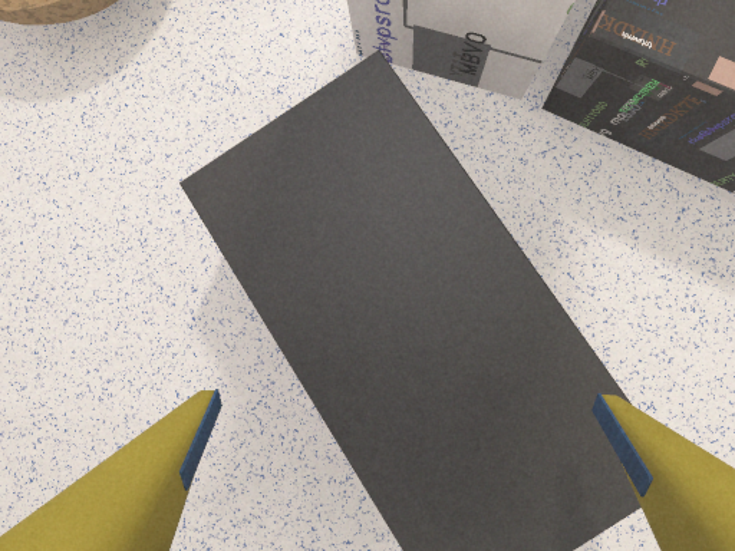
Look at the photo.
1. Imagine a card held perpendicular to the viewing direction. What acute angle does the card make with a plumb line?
83°
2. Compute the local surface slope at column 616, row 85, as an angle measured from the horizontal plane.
90°
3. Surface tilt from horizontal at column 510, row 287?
0°
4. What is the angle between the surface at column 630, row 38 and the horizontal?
0°
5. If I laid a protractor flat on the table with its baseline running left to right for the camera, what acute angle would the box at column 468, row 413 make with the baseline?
57°
